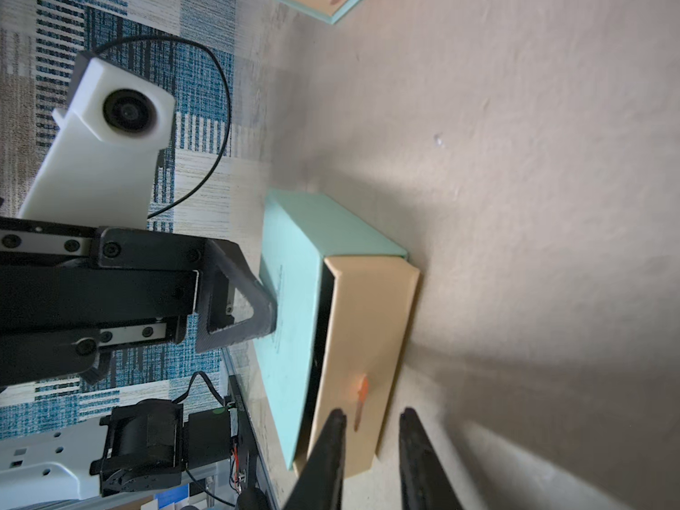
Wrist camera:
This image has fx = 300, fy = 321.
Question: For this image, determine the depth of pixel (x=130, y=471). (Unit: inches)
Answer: approximately 15in

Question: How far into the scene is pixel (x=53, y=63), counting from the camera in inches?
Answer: approximately 23in

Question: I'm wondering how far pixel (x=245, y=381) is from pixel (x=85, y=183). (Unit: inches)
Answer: approximately 13in

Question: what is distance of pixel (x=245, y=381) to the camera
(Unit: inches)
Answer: approximately 18in

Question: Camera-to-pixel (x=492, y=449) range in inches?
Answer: approximately 3in

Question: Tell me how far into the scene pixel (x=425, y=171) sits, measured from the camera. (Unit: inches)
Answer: approximately 4in

